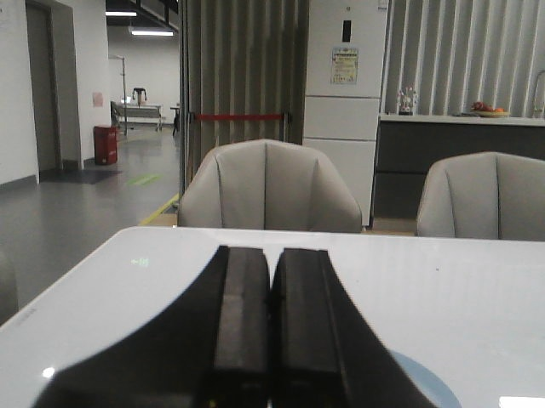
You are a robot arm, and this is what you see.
How far is point (399, 330) from where the picture was taken (millimeters)? A rough figure will do. Just the number.
539
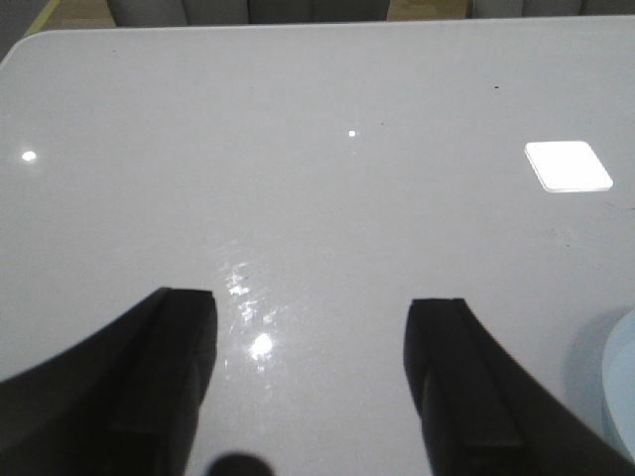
How far is point (204, 417) from where the picture was taken (millimeters)? A rough figure will do. Just the number.
325
